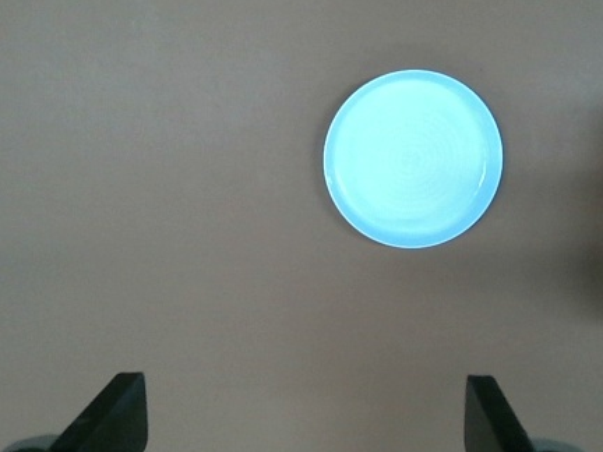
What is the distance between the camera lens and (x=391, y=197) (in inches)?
22.65

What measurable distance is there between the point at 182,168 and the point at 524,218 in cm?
37.5

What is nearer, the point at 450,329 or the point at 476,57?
the point at 476,57

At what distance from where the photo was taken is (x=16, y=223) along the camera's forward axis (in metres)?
0.624

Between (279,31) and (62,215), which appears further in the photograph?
(62,215)

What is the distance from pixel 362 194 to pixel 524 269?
0.647ft

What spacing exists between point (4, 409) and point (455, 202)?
57.4 cm

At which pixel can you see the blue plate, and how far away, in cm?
(415, 159), 56.5 cm

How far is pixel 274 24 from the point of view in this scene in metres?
0.559

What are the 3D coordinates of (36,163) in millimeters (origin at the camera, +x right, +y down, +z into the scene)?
(-289, -69, 610)

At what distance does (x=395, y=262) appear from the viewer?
59.3cm

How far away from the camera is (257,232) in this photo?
60.1cm

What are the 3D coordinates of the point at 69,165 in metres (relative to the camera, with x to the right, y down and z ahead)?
(-0.253, -0.067, 0.606)

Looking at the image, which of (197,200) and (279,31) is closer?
(279,31)

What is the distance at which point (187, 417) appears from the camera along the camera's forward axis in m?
0.648

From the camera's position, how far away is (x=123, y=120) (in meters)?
0.592

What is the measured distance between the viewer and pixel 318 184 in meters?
0.585

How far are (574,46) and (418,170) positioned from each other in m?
0.207
